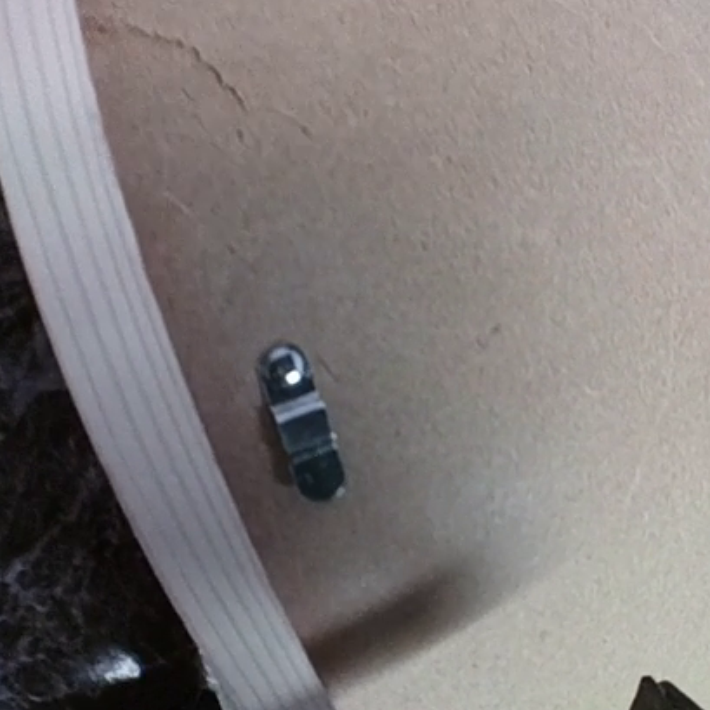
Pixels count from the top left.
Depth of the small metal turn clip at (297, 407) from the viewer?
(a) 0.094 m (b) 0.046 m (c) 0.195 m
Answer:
(a) 0.094 m
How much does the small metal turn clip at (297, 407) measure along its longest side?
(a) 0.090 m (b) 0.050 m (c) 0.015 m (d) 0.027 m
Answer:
(d) 0.027 m
